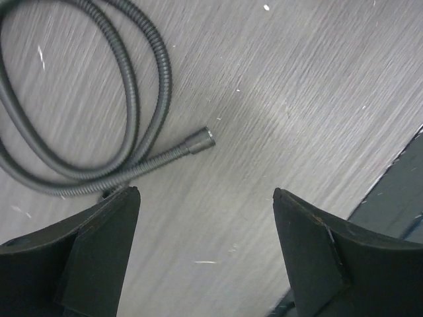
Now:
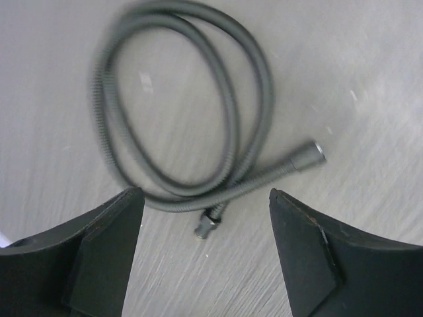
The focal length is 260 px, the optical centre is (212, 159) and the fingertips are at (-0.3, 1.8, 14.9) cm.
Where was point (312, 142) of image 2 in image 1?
[204, 128]
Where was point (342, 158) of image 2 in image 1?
[227, 143]
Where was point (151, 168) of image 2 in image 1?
[44, 152]
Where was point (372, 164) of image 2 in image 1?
[251, 148]
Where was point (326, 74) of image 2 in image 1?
[217, 71]
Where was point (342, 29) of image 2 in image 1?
[230, 34]
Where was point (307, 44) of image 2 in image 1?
[202, 41]
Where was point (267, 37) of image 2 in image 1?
[168, 30]
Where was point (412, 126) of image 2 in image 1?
[279, 120]
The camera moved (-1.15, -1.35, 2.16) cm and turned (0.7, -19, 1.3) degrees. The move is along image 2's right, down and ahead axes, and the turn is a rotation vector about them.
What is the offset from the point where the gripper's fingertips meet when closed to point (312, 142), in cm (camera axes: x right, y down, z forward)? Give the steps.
In image 1: (204, 128)
Lens distortion: small
Corrected for the turn = (204, 128) rotated by (-0.7, 19, -1.3) degrees = (292, 129)
Shift in x = 292 - 312 = -20 px
Pixels from centre = 292 - 212 = 80 px
Depth = (focal length * move right - pixels from centre * move ahead) / shift = (260 * (-1.15) - 80 * 2.16) / (-20) = (-299 - 172.8) / (-20) = -471.8 / (-20) = 23.6 cm
Right of the camera = (x - centre x) * depth / focal length = (312 - 212) * 23.6 / 260 = 9.1 cm
Down from the camera = (y - centre y) * depth / focal length = (142 - 159) * 23.6 / 260 = -1.5 cm
Offset = (right, down, depth) - fingertips = (9.1, -1.5, 23.6) - (-0.3, 1.8, 14.9) = (9.4, -3.3, 8.7) cm
Between the fingers? no
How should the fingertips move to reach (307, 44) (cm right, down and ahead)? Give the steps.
In image 1: (202, 41)
Lens distortion: small
Corrected for the turn = (202, 41) rotated by (-0.7, 19, -1.3) degrees = (287, 39)
Shift in x = 287 - 307 = -20 px
Pixels from centre = 287 - 212 = 75 px
Depth = (focal length * move right - pixels from centre * move ahead) / shift = (260 * (-1.15) - 75 * 2.16) / (-20) = (-299 - 162) / (-20) = -461 / (-20) = 23.1 cm
Right of the camera ≈ 8.5 cm
Down from the camera ≈ -10.4 cm
Offset = (right, down, depth) - fingertips = (8.5, -10.4, 23.1) - (-0.3, 1.8, 14.9) = (8.8, -12.2, 8.2) cm
Between the fingers? no
